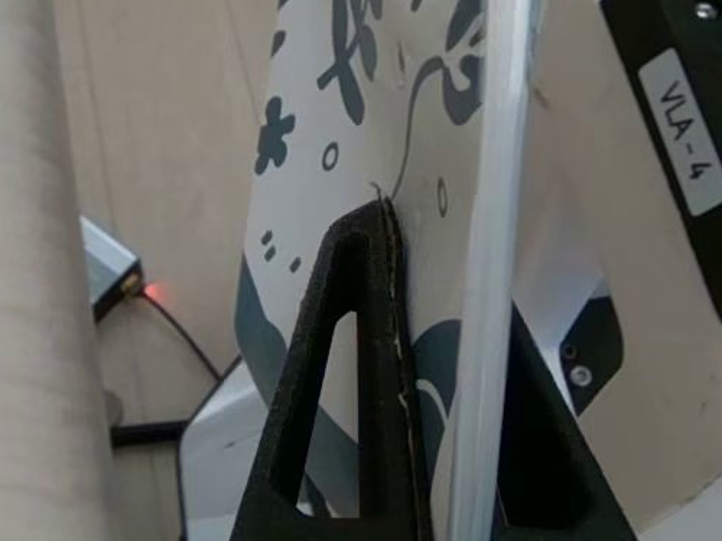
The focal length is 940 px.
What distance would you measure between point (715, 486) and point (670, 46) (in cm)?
10.5

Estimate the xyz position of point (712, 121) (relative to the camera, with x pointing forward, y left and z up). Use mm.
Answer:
(213, -78, 33)

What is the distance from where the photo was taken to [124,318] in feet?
3.46

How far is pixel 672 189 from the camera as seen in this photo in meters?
0.22

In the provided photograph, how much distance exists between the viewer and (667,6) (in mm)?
226

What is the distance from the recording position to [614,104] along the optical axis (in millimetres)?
239

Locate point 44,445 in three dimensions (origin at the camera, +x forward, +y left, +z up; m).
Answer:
(0.261, 0.089, -0.049)

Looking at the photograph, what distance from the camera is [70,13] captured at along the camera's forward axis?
4.049ft

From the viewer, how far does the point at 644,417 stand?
24.6 centimetres

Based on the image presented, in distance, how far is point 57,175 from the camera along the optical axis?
0.32 metres

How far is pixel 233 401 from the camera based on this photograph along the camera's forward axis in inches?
28.31

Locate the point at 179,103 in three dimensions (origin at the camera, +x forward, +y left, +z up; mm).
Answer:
(1197, 231, 214)

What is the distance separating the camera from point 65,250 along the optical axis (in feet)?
1.00

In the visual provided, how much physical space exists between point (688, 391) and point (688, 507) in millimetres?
38

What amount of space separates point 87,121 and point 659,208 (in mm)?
1041

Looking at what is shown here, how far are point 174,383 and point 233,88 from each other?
1.337ft
